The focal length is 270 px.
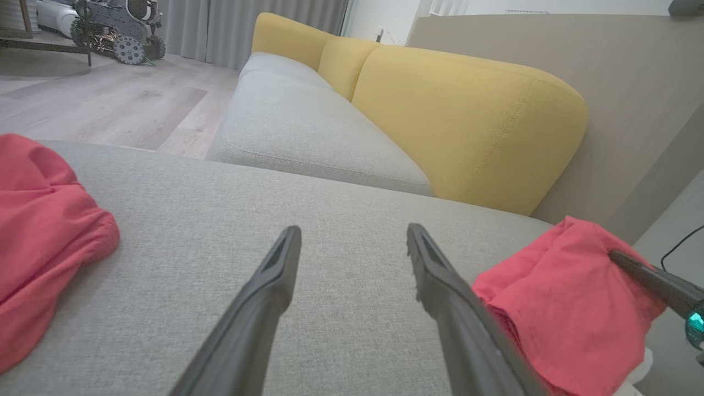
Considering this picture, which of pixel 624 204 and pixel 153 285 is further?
pixel 624 204

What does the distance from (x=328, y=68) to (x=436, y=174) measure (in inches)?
68.04

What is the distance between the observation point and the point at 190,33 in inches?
109.97

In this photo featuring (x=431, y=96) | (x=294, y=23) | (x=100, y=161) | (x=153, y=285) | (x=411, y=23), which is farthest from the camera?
(x=294, y=23)

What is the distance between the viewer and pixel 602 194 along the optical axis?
67.8 cm

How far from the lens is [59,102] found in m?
1.150

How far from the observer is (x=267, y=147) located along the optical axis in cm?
56.7

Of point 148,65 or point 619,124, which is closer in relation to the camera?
point 619,124

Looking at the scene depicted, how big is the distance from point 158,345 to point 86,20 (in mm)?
3020

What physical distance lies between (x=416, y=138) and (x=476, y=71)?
26.2cm

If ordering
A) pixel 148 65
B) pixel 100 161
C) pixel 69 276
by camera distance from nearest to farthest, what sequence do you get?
1. pixel 69 276
2. pixel 100 161
3. pixel 148 65

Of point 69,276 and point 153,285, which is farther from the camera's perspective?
point 153,285

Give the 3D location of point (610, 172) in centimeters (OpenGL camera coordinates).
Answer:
(66.8, 9.5, -66.4)

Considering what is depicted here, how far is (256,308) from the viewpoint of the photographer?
0.072 m

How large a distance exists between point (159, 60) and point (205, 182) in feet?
9.713

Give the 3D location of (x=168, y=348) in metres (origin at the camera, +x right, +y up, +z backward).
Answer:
(-0.111, -0.084, -0.158)

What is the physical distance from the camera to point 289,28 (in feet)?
7.671

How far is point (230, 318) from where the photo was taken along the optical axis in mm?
68

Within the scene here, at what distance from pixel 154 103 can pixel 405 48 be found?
4.616 feet

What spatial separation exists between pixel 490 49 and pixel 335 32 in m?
2.639

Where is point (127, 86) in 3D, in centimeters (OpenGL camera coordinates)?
(-137.7, 76.0, -159.1)

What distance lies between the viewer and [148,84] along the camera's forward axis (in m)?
1.738

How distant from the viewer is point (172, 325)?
169 millimetres
